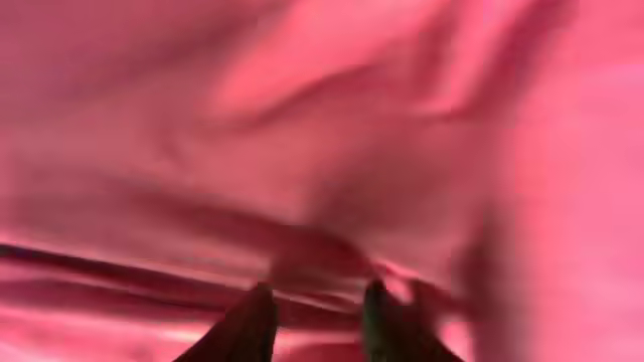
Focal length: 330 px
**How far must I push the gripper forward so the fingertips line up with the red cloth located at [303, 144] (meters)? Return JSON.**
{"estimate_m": 0.008}

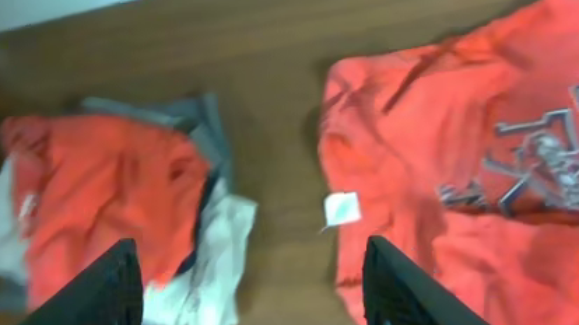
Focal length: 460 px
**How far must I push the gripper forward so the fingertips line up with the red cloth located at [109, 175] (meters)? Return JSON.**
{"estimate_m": 0.338}

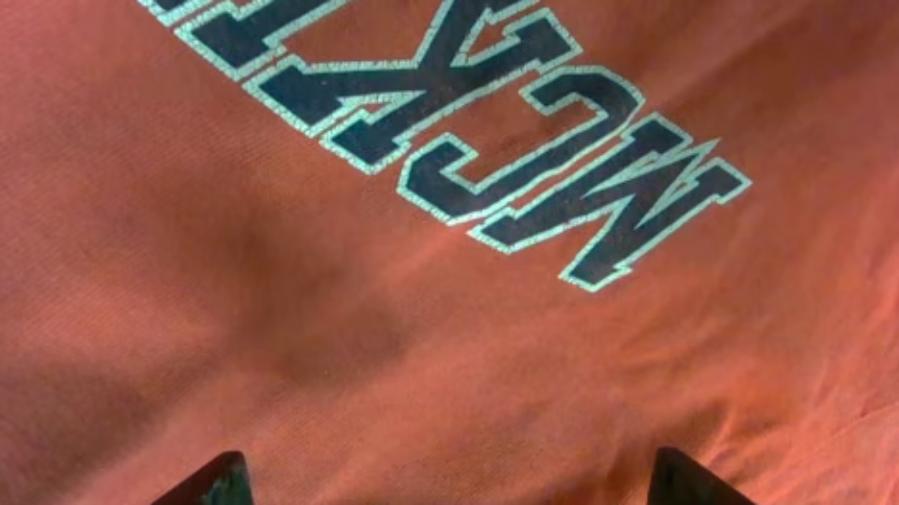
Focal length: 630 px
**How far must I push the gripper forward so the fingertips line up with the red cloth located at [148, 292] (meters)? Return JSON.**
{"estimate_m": 0.016}

